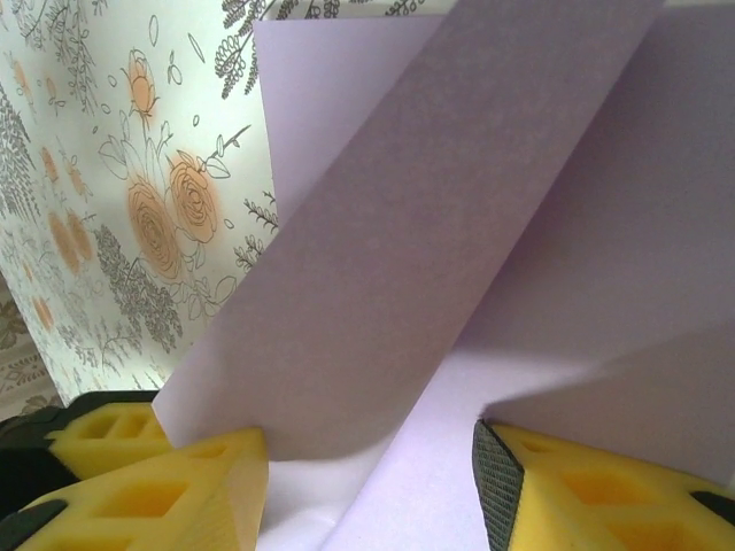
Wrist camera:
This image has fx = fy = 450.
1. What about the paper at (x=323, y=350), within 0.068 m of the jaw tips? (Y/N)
Y
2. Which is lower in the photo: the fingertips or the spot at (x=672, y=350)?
the fingertips
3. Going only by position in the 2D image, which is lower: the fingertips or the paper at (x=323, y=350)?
the fingertips
